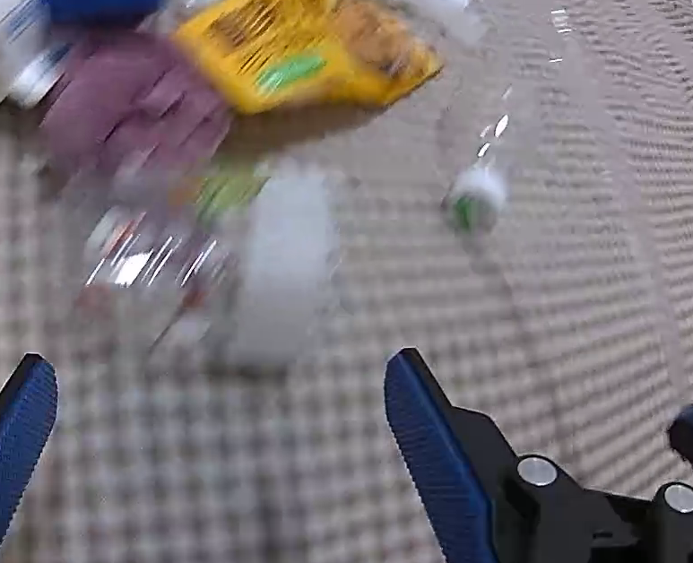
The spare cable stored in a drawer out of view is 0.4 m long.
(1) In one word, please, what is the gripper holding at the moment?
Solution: Nothing
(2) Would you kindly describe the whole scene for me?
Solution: Several items lie on a checkered cloth, including a yellow packet, a crumpled purple item, a clear container with a wide white lid and a clear bottle. Open gripper fingers with blue pads are visible at the bottom, and parts of the picture are blurred by motion.
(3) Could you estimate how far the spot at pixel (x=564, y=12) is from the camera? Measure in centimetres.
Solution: Around 53.0 centimeters
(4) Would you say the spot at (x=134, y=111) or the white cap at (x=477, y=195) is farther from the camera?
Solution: The white cap
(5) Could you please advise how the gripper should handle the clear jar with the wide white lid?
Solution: Grip it gently but firmly.
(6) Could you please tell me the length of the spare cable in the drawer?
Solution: 0.4 m
